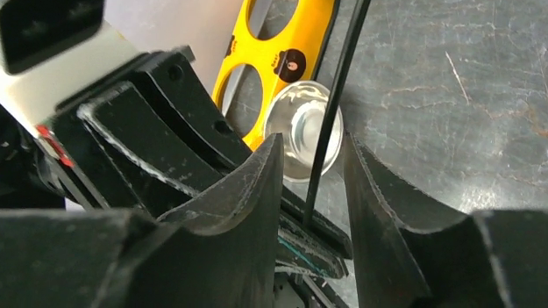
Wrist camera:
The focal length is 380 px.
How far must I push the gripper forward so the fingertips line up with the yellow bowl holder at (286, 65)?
12.3 inches
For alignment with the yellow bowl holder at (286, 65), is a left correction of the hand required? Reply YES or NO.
YES
